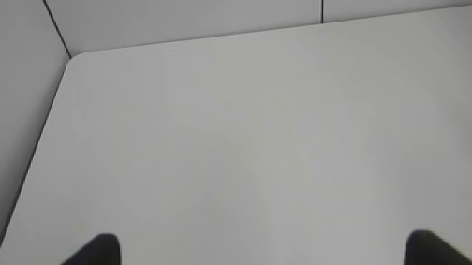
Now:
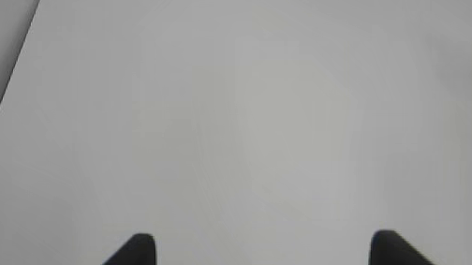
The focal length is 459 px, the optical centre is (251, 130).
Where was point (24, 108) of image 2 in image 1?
[50, 175]
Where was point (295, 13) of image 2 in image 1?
[314, 79]
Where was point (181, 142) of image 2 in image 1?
[202, 215]
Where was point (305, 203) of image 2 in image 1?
out of view
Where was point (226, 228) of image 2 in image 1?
out of view
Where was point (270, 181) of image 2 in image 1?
[290, 260]
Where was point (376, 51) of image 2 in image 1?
[395, 121]
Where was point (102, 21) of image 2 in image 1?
[127, 84]
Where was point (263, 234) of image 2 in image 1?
out of view
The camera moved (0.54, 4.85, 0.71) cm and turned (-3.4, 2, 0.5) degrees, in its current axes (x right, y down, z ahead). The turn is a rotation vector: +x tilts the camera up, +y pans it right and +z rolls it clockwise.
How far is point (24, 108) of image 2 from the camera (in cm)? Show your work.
Match in image 1: (50, 175)
Lens distortion: small
Without the rotation = (50, 175) rotated by (3.4, -2, -0.5) degrees = (32, 150)
Parallax in y = 150 - 108 = 42 px
Pixels from centre = 150 - 130 = 20 px
Depth = (focal length × move down - pixels from centre × move ahead) / parallax = (459 × 4.85 - 20 × 0.71) / 42 = (2226.15 - 14.2) / 42 = 2211.95 / 42 = 52.7 cm
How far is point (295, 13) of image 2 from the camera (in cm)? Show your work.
Match in image 1: (314, 79)
Lens distortion: small
Without the rotation = (314, 79) rotated by (3.4, -2, -0.5) degrees = (298, 51)
Parallax in y = 51 - 13 = 38 px
Pixels from centre = 51 - 130 = -79 px
Depth = (focal length × move down - pixels from centre × move ahead) / parallax = (459 × 4.85 - (-79) × 0.71) / 38 = (2226.15 - (-56.09)) / 38 = 2282.24 / 38 = 60.1 cm
